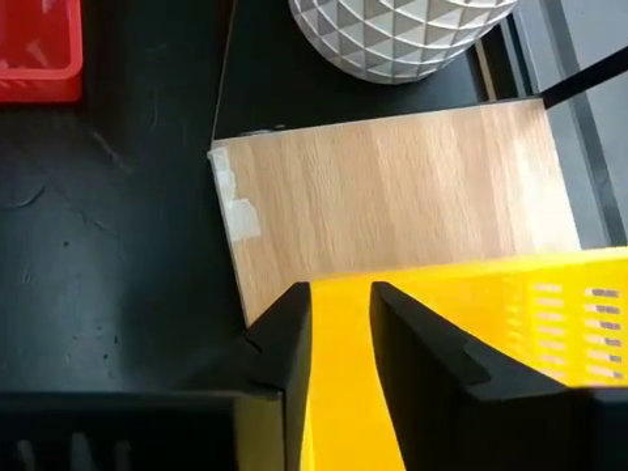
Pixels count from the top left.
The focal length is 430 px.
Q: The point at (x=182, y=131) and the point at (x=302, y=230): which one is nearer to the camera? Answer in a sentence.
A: Of the point at (x=182, y=131) and the point at (x=302, y=230), the lower depth value goes to the point at (x=302, y=230).
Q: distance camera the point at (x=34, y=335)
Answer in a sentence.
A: Measured from the camera, the point at (x=34, y=335) is 7.9 inches away.
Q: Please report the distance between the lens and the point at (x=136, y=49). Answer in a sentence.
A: The distance from the camera to the point at (x=136, y=49) is 9.0 inches.
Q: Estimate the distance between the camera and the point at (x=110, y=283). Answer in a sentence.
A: In camera coordinates, the point at (x=110, y=283) has a depth of 8.4 inches.
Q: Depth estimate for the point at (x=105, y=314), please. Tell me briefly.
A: The depth of the point at (x=105, y=314) is 8.3 inches.
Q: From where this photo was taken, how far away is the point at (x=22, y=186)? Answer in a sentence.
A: In camera coordinates, the point at (x=22, y=186) has a depth of 8.1 inches.
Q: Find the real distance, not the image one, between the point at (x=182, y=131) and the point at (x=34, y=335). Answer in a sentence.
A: The distance from the point at (x=182, y=131) to the point at (x=34, y=335) is 4.9 inches.
